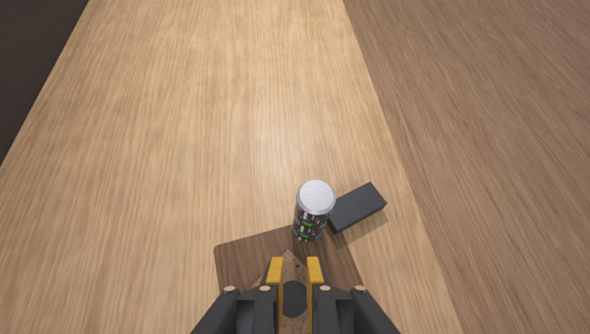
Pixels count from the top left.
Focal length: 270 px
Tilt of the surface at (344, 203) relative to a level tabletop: 0 degrees
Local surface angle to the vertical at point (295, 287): 90 degrees
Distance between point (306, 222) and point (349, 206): 121 mm
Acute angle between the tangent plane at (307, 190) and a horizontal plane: 0 degrees
